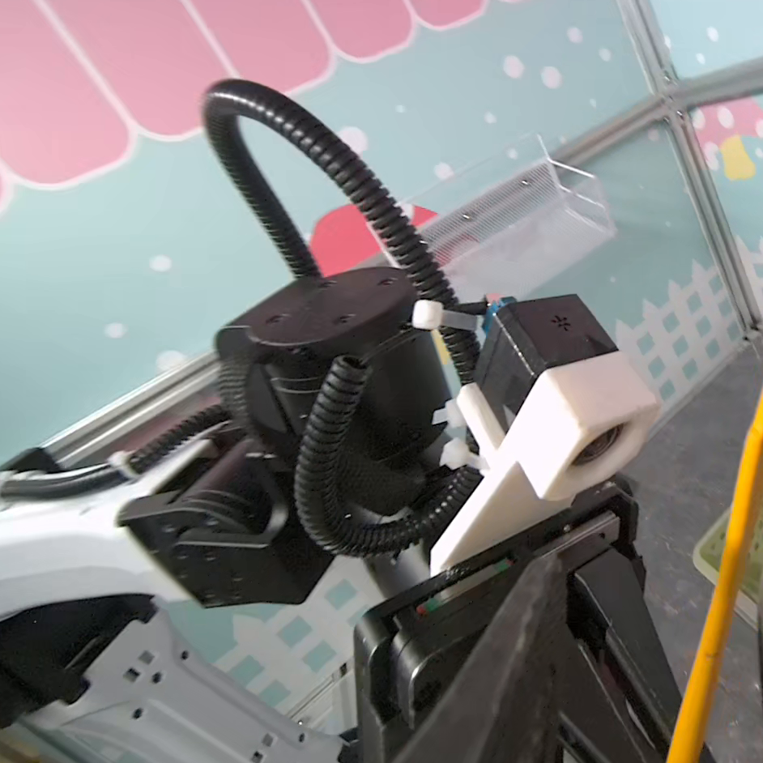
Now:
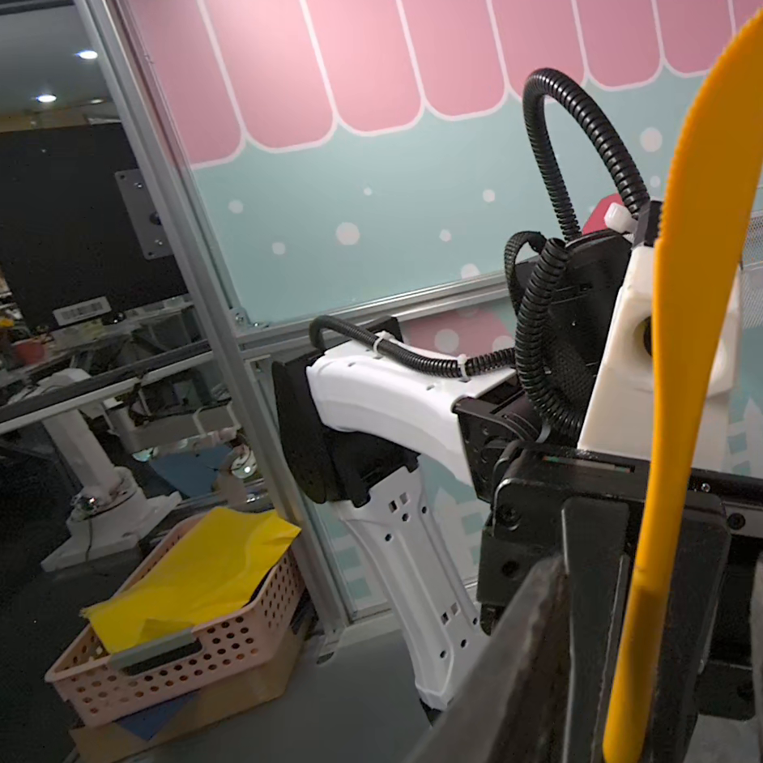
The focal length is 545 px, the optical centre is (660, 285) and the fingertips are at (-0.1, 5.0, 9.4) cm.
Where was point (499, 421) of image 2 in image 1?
[183, 508]
